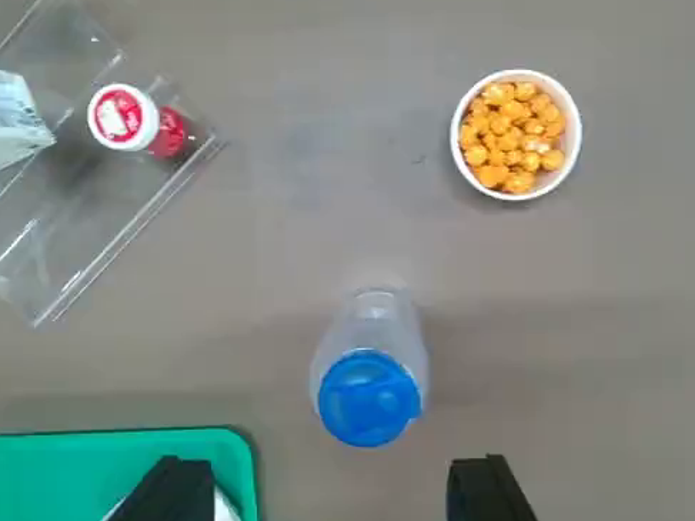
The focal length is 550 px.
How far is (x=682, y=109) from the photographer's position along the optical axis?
551 mm

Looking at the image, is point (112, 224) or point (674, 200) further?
point (112, 224)

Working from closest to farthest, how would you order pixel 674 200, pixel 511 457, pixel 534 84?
pixel 534 84 → pixel 674 200 → pixel 511 457

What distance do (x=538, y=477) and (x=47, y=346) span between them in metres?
0.573

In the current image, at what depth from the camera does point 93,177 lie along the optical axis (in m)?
0.611

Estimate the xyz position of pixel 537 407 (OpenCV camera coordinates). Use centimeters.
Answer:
(20.8, 16.1, 58.8)

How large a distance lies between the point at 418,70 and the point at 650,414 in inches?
17.45

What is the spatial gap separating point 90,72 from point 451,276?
1.439 feet

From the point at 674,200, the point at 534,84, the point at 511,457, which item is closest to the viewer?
the point at 534,84

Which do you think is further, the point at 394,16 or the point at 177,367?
the point at 177,367

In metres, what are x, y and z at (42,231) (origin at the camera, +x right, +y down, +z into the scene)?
(-0.336, -0.031, 0.621)

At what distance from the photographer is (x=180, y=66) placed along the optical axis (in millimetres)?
594

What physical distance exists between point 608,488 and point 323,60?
558 mm

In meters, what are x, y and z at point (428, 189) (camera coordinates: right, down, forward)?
(0.085, -0.074, 0.580)

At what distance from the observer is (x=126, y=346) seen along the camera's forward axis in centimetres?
62.3

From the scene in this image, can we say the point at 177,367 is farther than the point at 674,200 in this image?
Yes

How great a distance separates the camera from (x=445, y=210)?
58.1 cm

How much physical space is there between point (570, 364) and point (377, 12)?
420 mm

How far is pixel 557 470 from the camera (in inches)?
23.28

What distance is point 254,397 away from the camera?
24.21 inches

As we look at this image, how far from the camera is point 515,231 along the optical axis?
0.576m

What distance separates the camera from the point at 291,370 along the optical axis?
60.8cm

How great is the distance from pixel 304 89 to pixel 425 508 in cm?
47.9
